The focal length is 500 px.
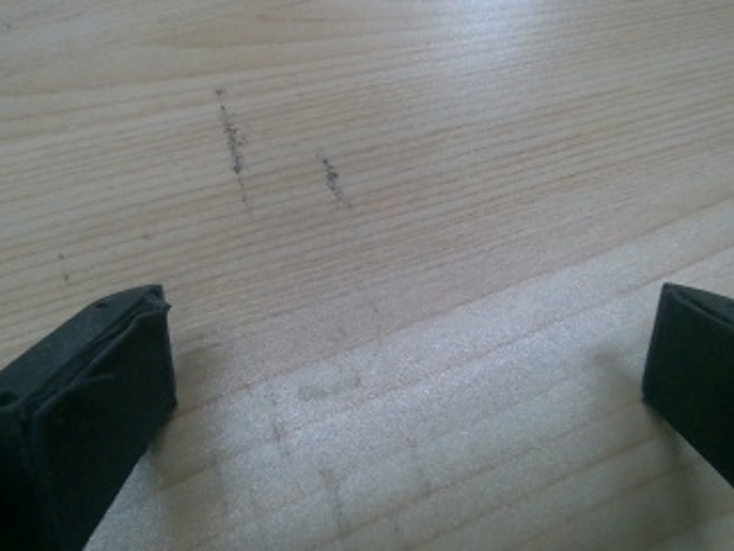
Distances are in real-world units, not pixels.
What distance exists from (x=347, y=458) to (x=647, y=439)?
0.185ft

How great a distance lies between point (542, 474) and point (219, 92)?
0.12m

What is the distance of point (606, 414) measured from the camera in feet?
0.32

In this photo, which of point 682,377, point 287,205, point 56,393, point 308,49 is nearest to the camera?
point 56,393

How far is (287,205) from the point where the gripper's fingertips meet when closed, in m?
0.04

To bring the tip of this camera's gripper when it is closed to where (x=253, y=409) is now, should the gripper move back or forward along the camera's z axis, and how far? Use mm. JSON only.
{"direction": "back", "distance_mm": 18}

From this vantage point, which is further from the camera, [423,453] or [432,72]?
[432,72]

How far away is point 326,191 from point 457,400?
5.6 cm

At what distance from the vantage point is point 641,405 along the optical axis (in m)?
0.10

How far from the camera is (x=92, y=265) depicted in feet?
0.36

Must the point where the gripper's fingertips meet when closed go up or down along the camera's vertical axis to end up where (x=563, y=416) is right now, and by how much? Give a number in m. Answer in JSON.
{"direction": "down", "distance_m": 0.019}

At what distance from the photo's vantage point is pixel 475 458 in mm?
92

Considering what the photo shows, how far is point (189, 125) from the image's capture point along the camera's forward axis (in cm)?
12.8

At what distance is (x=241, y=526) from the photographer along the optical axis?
8.7 centimetres

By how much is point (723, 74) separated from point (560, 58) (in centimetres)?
4.4

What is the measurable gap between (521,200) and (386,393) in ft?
0.18

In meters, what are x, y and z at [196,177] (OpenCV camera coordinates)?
(-0.042, -0.024, 0.121)

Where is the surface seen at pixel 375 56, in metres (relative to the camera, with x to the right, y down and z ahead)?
(0.002, -0.062, 0.140)

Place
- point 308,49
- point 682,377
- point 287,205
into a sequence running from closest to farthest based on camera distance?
point 682,377 → point 287,205 → point 308,49

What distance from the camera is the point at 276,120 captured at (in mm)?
129

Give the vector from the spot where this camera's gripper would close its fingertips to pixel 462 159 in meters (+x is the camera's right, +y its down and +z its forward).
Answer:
(0.017, -0.036, 0.010)

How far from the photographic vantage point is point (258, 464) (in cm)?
9.1

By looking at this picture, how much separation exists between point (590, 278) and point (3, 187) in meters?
0.14

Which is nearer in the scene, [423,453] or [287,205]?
[423,453]

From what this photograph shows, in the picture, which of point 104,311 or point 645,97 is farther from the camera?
point 645,97

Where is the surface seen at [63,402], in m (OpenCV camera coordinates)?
(-0.037, 0.015, 0.059)

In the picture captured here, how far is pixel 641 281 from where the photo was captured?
10.9 centimetres
